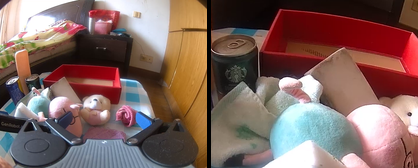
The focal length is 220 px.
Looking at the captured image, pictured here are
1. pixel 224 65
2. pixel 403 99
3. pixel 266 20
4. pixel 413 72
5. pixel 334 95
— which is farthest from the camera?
pixel 266 20

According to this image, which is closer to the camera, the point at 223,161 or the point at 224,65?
the point at 223,161

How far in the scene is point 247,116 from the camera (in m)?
0.209

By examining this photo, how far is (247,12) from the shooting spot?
2.352ft

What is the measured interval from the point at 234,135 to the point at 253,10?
2.147 ft

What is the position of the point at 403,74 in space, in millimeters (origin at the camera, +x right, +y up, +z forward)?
(119, 18, 277)

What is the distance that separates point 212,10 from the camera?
510 millimetres

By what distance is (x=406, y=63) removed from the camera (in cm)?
43.3

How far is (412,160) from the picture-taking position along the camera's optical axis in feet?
0.606

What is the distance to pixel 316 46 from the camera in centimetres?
43.3

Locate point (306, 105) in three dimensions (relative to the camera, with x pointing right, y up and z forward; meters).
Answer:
(-0.007, -0.018, 0.178)

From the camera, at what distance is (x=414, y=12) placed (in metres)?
1.117

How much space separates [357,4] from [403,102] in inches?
25.46

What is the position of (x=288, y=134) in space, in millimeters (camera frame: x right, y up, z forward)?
(-20, -39, 162)

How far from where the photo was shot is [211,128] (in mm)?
197

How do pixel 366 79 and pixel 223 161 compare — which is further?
pixel 366 79

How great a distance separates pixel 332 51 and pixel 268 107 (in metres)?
0.234

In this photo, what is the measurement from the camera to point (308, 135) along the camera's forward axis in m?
0.158

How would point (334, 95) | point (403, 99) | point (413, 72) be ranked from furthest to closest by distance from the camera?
point (413, 72) → point (403, 99) → point (334, 95)

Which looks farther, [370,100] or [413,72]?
[413,72]

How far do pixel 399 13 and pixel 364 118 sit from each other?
29.25 inches

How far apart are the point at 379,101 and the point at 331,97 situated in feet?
0.218

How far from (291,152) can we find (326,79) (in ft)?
0.435
